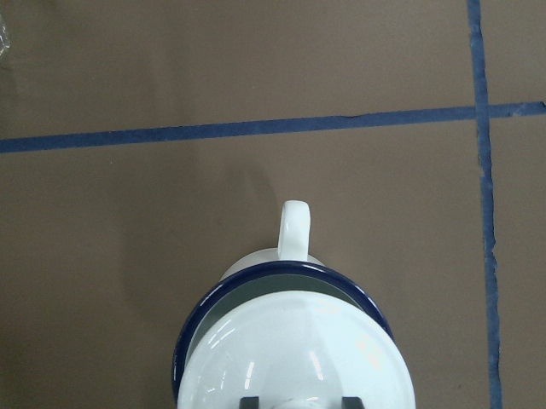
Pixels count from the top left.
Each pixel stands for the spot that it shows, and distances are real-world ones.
Q: Tell me the distance between pixel column 287, row 126 and pixel column 67, row 30.
A: 16.8 centimeters
Q: At which pixel can you see a white domed lid, and how far away, in cm?
A: column 295, row 358, 14.4 centimeters
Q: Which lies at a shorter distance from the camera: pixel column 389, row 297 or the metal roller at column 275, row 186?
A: no metal roller visible
